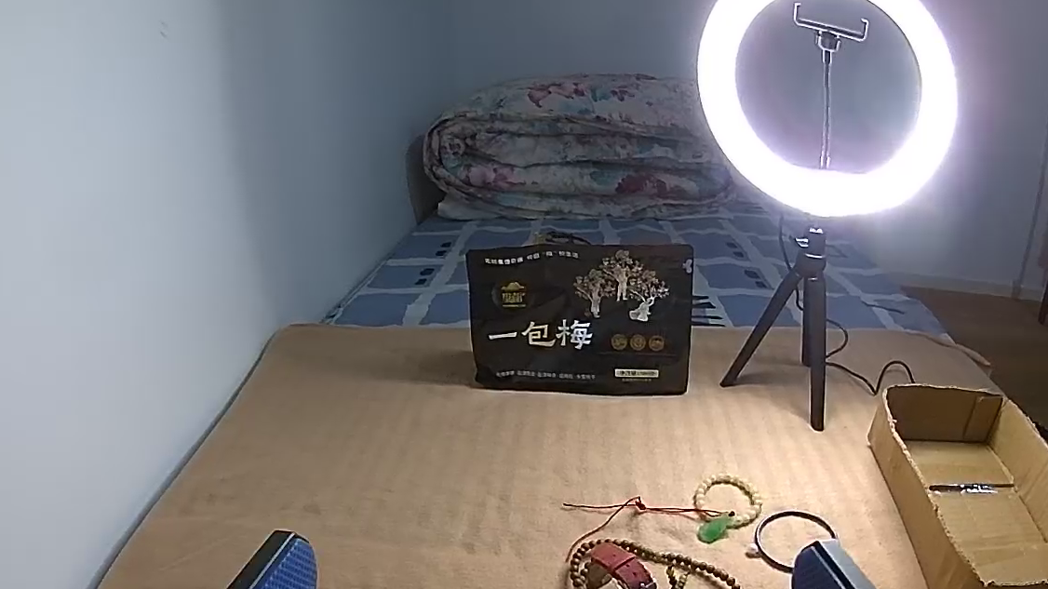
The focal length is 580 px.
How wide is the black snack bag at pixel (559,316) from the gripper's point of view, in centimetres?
16.0 cm

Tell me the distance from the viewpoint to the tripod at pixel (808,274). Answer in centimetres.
54.8 cm

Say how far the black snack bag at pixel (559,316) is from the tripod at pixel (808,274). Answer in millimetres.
269 mm

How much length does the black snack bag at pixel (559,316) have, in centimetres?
23.6 cm

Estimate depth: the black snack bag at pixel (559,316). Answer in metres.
0.614 m

